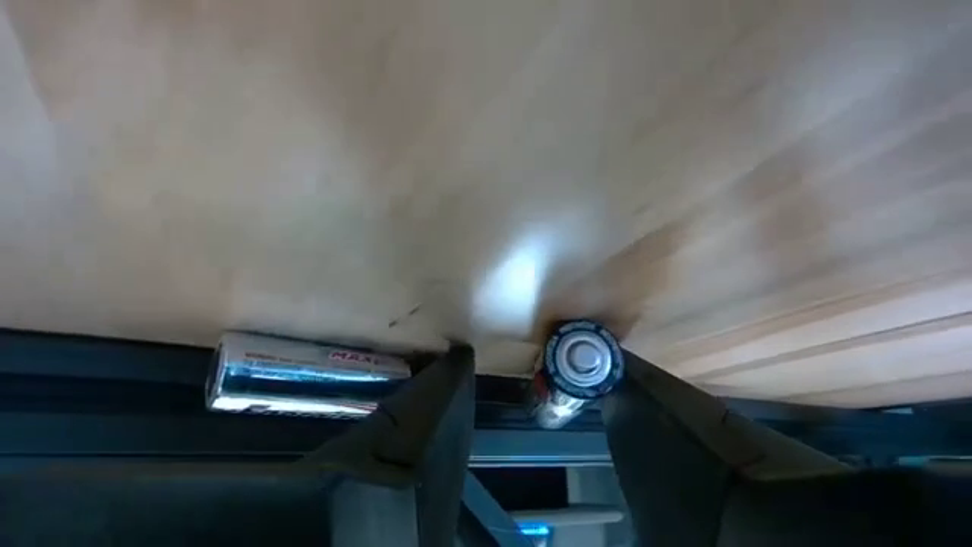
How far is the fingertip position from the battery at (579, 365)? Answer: ~0.9 in
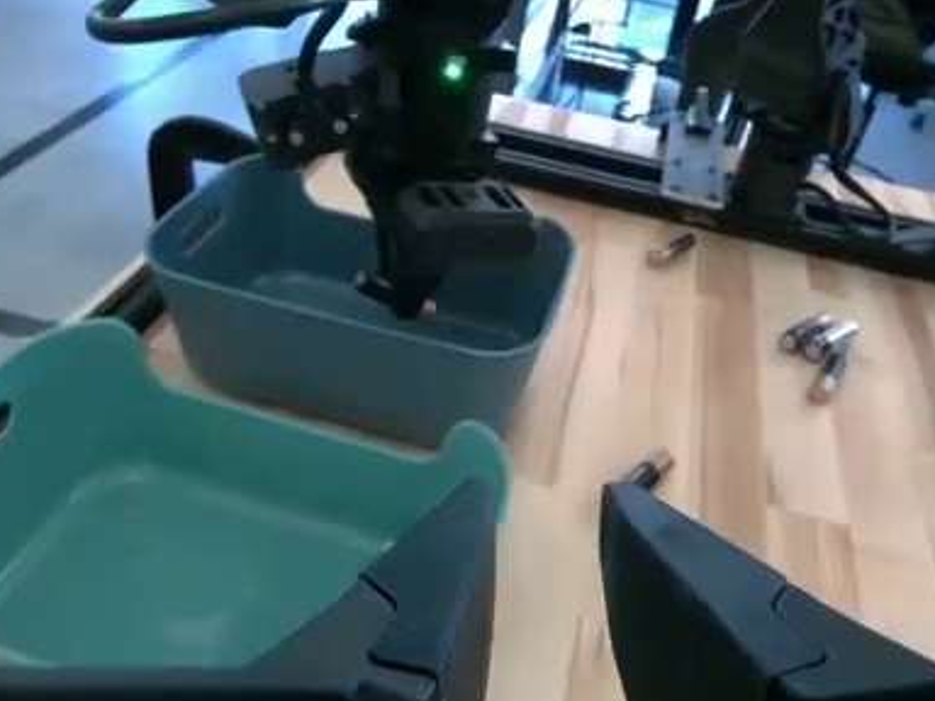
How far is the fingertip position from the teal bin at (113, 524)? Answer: ~11.6 in
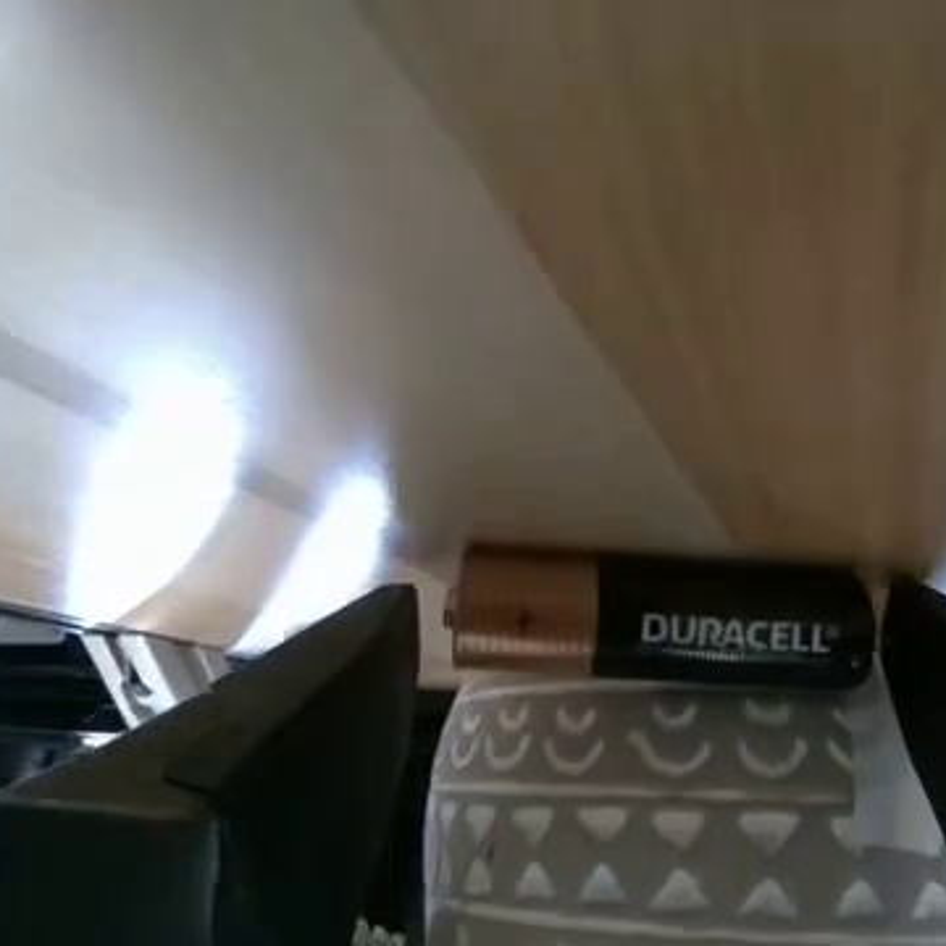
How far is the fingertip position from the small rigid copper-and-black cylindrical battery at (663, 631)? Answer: ~0.4 in
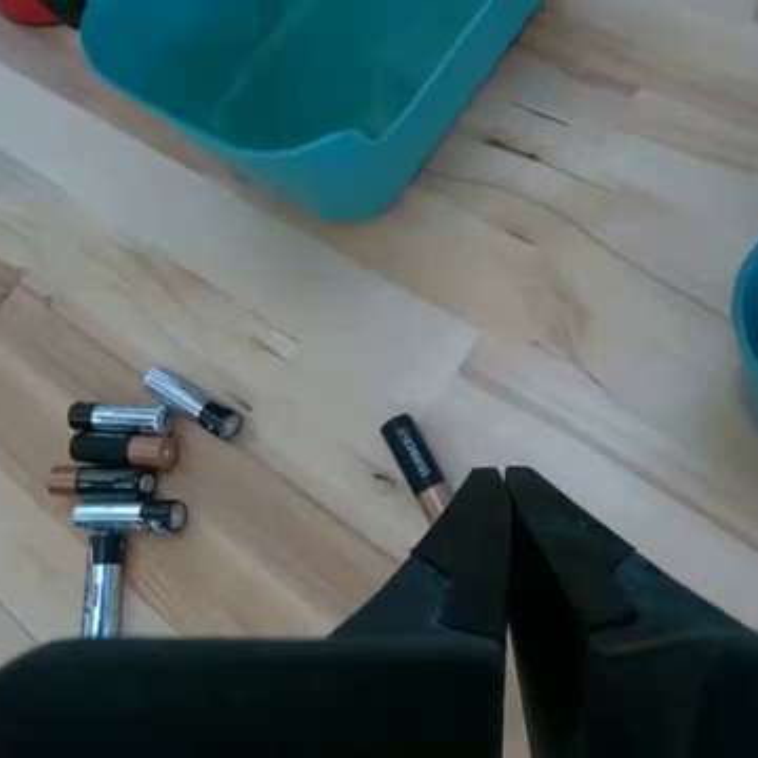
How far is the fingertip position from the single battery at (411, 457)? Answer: ~6.2 in
